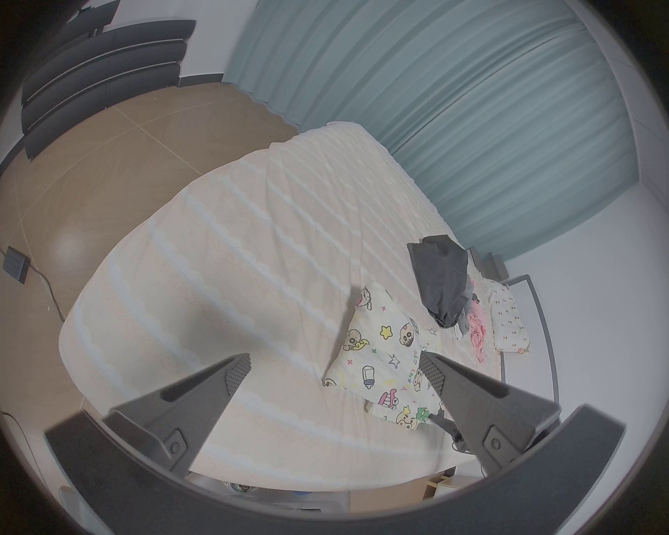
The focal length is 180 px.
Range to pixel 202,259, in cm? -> roughly 20.9 cm
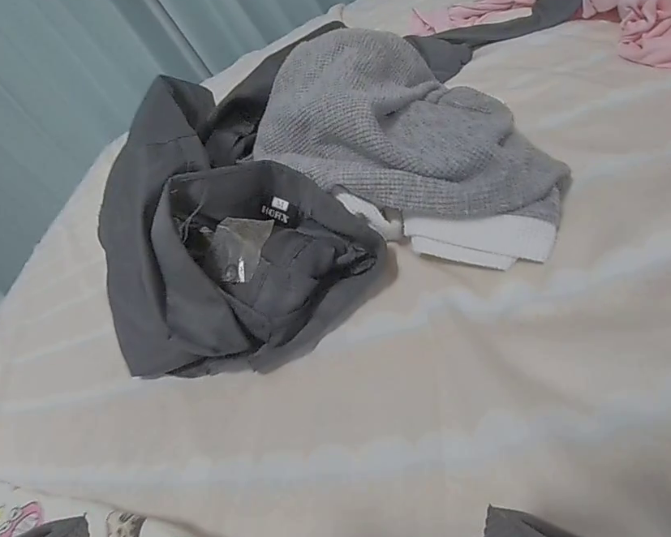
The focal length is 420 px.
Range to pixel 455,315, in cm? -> roughly 22.0 cm
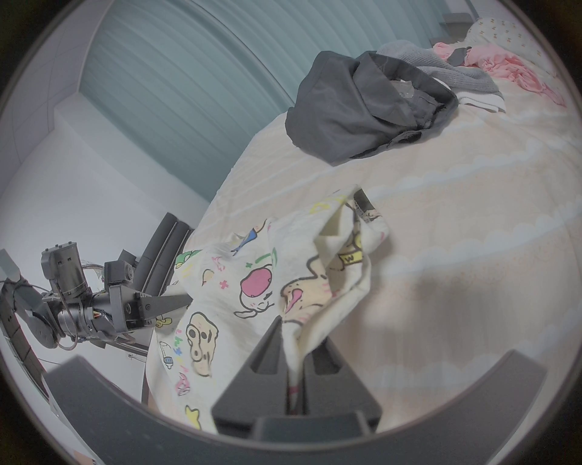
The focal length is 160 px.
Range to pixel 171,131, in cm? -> roughly 122.4 cm
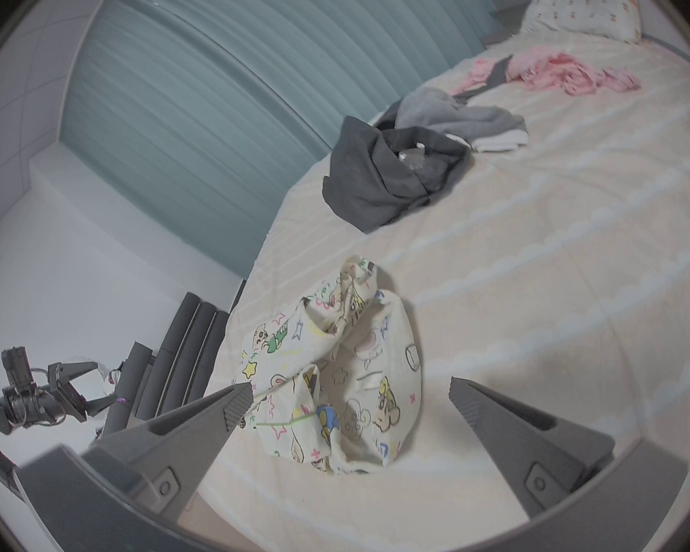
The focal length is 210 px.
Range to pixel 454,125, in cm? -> roughly 25.5 cm
